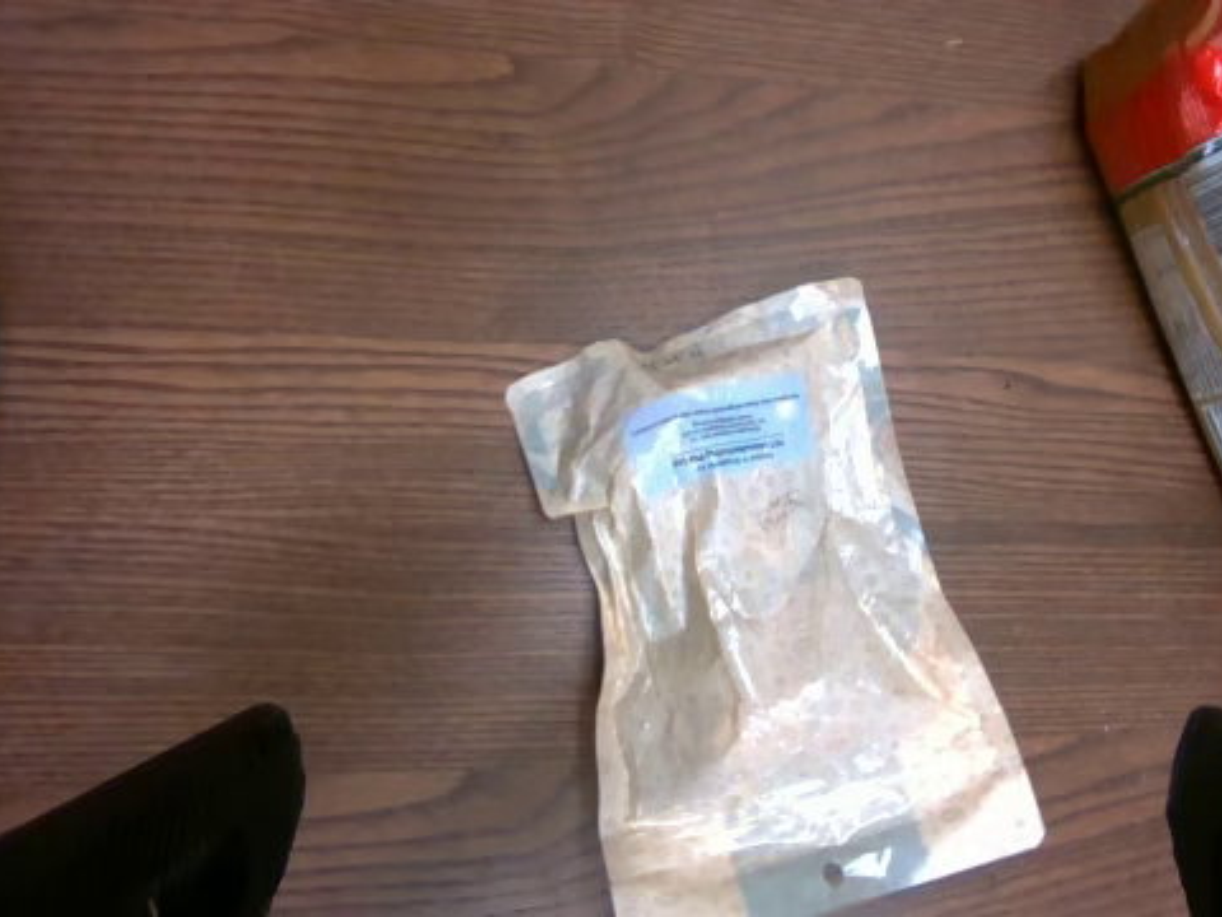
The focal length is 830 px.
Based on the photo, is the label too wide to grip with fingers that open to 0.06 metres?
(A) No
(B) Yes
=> (A)
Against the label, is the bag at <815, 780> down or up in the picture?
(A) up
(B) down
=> (B)
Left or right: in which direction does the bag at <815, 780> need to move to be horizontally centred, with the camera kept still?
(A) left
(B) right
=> (A)
